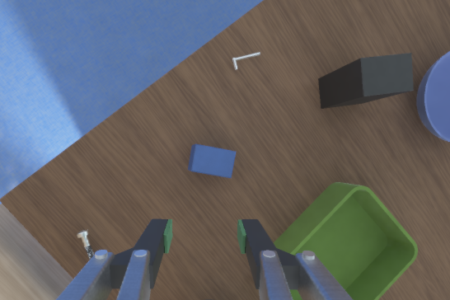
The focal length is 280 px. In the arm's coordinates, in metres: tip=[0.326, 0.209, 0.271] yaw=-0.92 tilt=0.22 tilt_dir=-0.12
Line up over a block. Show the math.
Block: pixel (211, 161)
Going straight down, the gripper lands at: (177, 182)
Gap right in the picture ≈ 0.039 m
Gap up in the picture ≈ 0.032 m
Picture right, in the arm's axes = (cos(yaw), sin(yaw)) = (cos(-0.92), sin(-0.92)) = (0.606, -0.796)
Picture up, in the arm's axes = (-sin(yaw), cos(yaw)) = (0.796, 0.606)
Move = gap right × picture right + gap up × picture up = 0.039 × (0.606, -0.796) + 0.032 × (0.796, 0.606) = (0.049, -0.012) m
Goal = tip + move = (0.326, 0.209) + (0.049, -0.012) = (0.375, 0.197) m
Distance to move = √(0.049² + (-0.012)²) = 0.050 m
Already lined up (within 0.02 m)? 0.050 ≥ 0.02, so no
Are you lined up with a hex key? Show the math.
Hex key: pixel (243, 58)
Going straight down, the gripper lands at: (177, 182)
Gap right in the picture ≈ 0.092 m
Gap up in the picture ≈ 0.174 m
Picture right, in the arm's axes = (cos(yaw), sin(yaw)) = (cos(-0.92), sin(-0.92)) = (0.606, -0.796)
Picture up, in the arm's axes = (-sin(yaw), cos(yaw)) = (0.796, 0.606)
Move = gap right × picture right + gap up × picture up = 0.092 × (0.606, -0.796) + 0.174 × (0.796, 0.606) = (0.194, 0.032) m
Goal = tip + move = (0.326, 0.209) + (0.194, 0.032) = (0.520, 0.241) m
Distance to move = √(0.194² + 0.032²) = 0.197 m
Lined up (within 0.02 m)? 0.197 ≥ 0.02, so no
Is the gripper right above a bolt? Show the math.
Bolt: pixel (86, 242)
Going straight down, the gripper lands at: (177, 182)
Gap right in the picture ≈ -0.122 m
Gap up in the picture ≈ -0.076 m
Picture right, in the arm's axes = (cos(yaw), sin(yaw)) = (cos(-0.92), sin(-0.92)) = (0.606, -0.796)
Picture up, in the arm's axes = (-sin(yaw), cos(yaw)) = (0.796, 0.606)
Move = gap right × picture right + gap up × picture up = -0.122 × (0.606, -0.796) + (-0.076) × (0.796, 0.606) = (-0.134, 0.051) m
Goal = tip + move = (0.326, 0.209) + (-0.134, 0.051) = (0.192, 0.260) m
Distance to move = √((-0.134)² + 0.051²) = 0.143 m
Lined up (within 0.02 m)? 0.143 ≥ 0.02, so no
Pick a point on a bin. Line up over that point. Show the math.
Bin: pixel (350, 245)
Going straight down, the gripper lands at: (177, 182)
Gap right in the picture ≈ 0.271 m
Gap up in the picture ≈ -0.102 m
Picture right, in the arm's axes = (cos(yaw), sin(yaw)) = (cos(-0.92), sin(-0.92)) = (0.606, -0.796)
Picture up, in the arm's axes = (-sin(yaw), cos(yaw)) = (0.796, 0.606)
Move = gap right × picture right + gap up × picture up = 0.271 × (0.606, -0.796) + (-0.102) × (0.796, 0.606) = (0.083, -0.278) m
Goal = tip + move = (0.326, 0.209) + (0.083, -0.278) = (0.409, -0.069) m
Distance to move = √(0.083² + (-0.278)²) = 0.290 m
Already lined up (within 0.02 m)? 0.290 ≥ 0.02, so no
